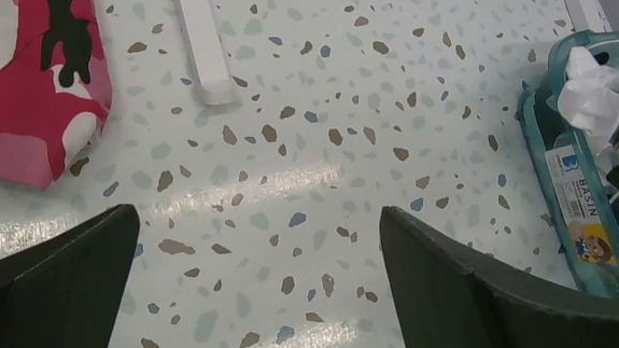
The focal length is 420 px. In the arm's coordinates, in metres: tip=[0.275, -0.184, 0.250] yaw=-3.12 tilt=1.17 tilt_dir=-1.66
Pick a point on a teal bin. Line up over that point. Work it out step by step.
Teal bin: pixel (574, 192)
Going straight down, the gripper lands at: (199, 256)
Offset right in the picture ~ 0.386 m
Offset up in the picture ~ 0.069 m
Picture right, in the arm's axes = (cos(yaw), sin(yaw)) = (cos(-3.12), sin(-3.12)) = (-1.000, -0.022)
Picture up, in the arm's axes = (-sin(yaw), cos(yaw)) = (0.022, -1.000)
Move = offset right * picture right + offset up * picture up = 0.386 * (-1.000, -0.022) + 0.069 * (0.022, -1.000) = (-0.384, -0.077) m
Goal = tip + move = (0.275, -0.184) + (-0.384, -0.077) = (-0.109, -0.261) m
Distance to move = sqrt((-0.384)**2 + (-0.077)**2) = 0.392 m
Lined up already (within 0.02 m)? 0.392 >= 0.02, so no
